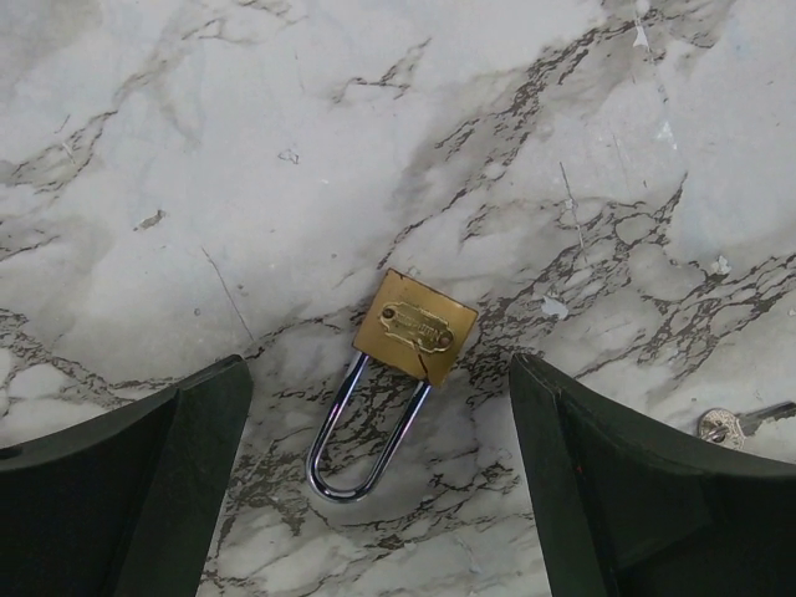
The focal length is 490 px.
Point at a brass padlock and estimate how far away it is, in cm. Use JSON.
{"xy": [416, 328], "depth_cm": 14.1}
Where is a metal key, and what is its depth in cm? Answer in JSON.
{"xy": [723, 428], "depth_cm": 15.9}
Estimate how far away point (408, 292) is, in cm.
14.0
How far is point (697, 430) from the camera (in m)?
0.160
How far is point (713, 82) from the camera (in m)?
0.149
